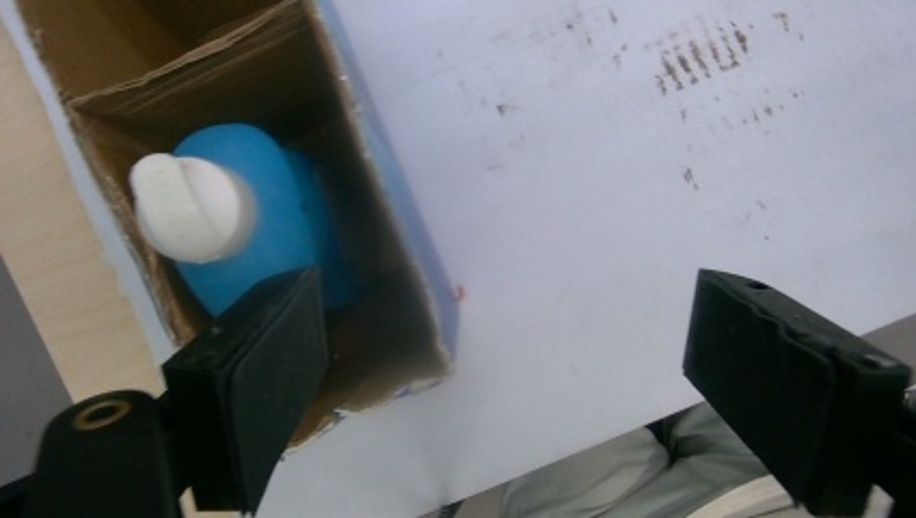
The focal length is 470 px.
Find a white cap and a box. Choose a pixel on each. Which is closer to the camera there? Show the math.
White cap: pixel (195, 199), depth ≈ 13.7 cm
Box: pixel (163, 70), depth ≈ 16.8 cm
Depths: 13.7 < 16.8
Closer: white cap
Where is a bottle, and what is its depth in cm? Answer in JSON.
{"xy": [234, 214], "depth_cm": 14.4}
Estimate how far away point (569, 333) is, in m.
0.345
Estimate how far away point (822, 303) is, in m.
0.348
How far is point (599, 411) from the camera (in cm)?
34.9
